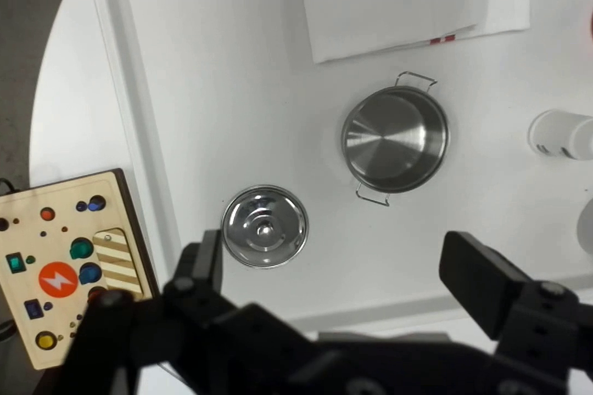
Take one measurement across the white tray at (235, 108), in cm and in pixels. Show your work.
True size ≈ 28.6 cm
Opposite edges: (350, 58), (350, 325)
Apparent size = 325 − 58 = 267 px
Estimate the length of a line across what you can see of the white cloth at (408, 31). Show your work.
True size ≈ 18.6 cm
Opposite edges: (308, 31), (502, 31)
Apparent size = 502 − 308 = 194 px
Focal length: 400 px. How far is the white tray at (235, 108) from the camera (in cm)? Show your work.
Depth = focal length × true size ÷ apparent size = 400 × 28.6 ÷ 267 = 42.8 cm
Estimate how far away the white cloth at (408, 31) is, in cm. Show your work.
Depth = focal length × true size ÷ apparent size = 400 × 18.6 ÷ 194 = 38.4 cm
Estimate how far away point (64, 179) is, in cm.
42.8
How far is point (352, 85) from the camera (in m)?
0.40
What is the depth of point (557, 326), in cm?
9.4
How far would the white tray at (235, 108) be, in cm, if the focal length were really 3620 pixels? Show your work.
Depth = focal length × true size ÷ apparent size = 3620 × 28.6 ÷ 267 = 387.8 cm
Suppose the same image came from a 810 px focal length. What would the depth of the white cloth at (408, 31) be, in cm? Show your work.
Depth = focal length × true size ÷ apparent size = 810 × 18.6 ÷ 194 = 77.7 cm
